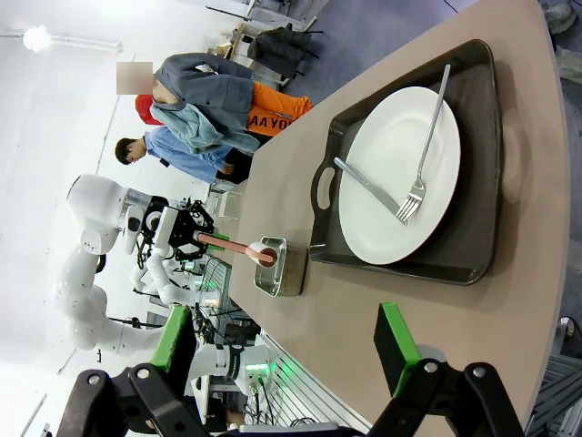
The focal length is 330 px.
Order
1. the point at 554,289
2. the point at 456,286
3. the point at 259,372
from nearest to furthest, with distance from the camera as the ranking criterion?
the point at 554,289
the point at 456,286
the point at 259,372

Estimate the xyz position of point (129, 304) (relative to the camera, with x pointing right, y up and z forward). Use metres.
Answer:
(-2.406, -1.184, 4.388)

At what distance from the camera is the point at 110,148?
4.122m

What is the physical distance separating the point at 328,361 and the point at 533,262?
38.6 centimetres

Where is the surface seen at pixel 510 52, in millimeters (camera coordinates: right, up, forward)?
(258, 203, 289)

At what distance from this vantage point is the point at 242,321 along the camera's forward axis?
2.346 metres

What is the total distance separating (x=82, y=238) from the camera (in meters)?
0.601

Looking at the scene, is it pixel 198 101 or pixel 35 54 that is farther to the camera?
pixel 35 54

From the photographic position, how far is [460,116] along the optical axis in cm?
36.0

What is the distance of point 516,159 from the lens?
0.282 meters

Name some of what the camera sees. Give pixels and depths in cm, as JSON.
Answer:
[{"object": "dark brown handled tray", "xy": [482, 164], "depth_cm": 32.0}, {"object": "white plate", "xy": [391, 191], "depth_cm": 45.8}]

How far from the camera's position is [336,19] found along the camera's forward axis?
2798mm

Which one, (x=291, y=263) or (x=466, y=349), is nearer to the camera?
(x=466, y=349)

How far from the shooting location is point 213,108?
1831 millimetres

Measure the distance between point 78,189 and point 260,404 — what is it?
0.943 meters

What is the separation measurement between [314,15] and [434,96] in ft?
11.820

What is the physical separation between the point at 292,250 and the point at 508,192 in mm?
446

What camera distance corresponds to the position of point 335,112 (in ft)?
2.311
